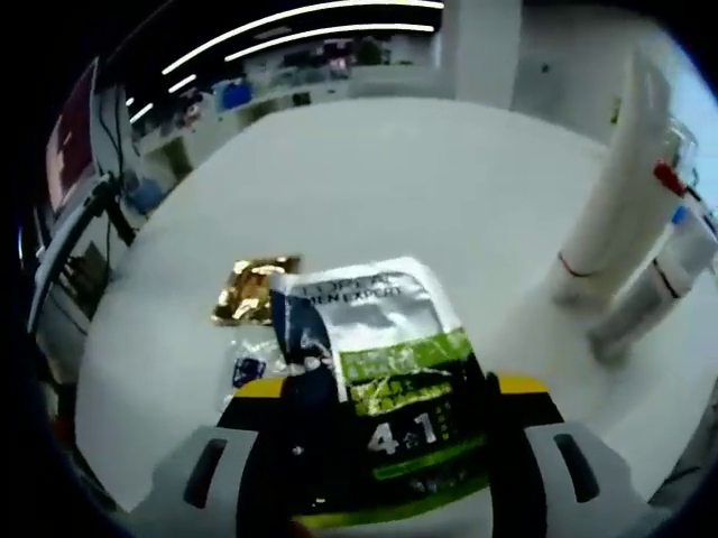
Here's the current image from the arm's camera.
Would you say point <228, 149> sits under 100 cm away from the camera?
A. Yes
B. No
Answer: A
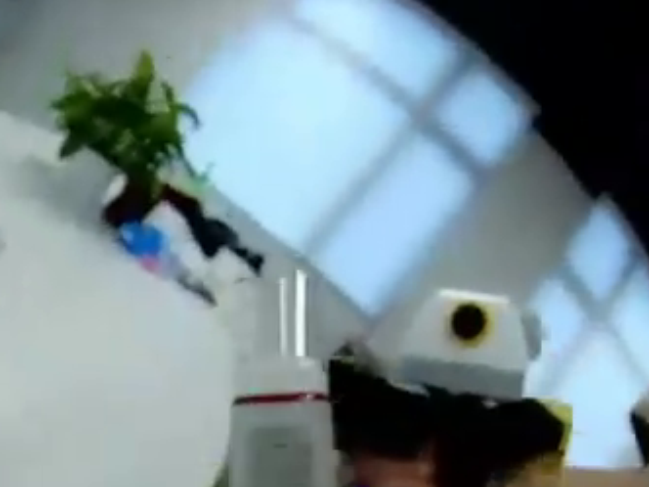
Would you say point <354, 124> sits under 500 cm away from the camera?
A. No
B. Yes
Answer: B
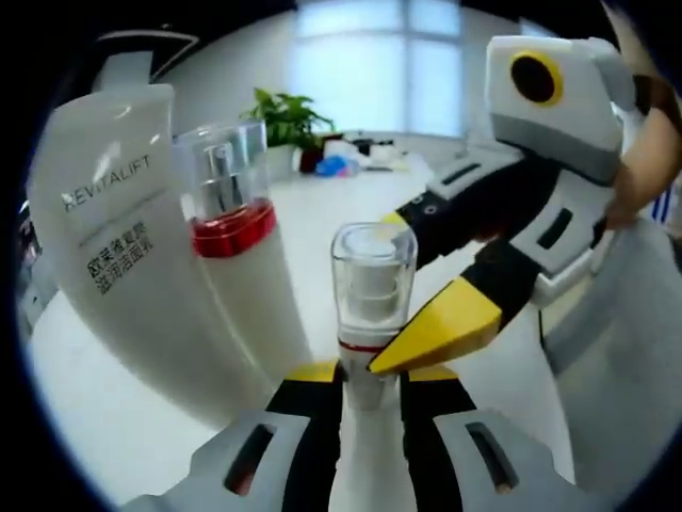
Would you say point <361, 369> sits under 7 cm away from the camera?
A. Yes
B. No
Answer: B
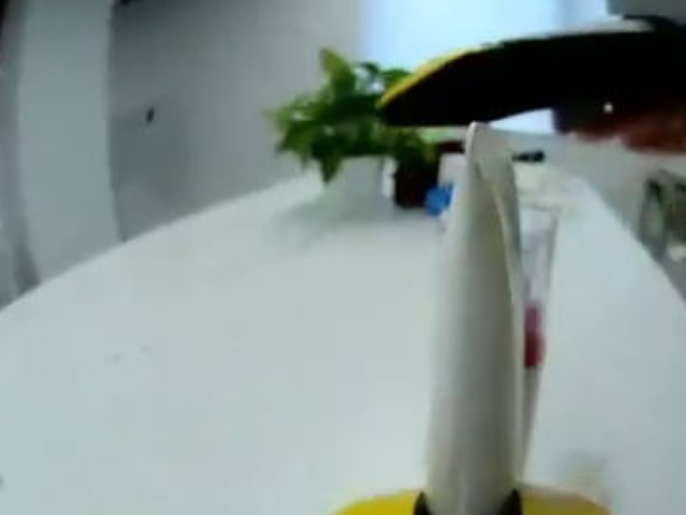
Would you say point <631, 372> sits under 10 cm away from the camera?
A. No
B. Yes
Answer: A
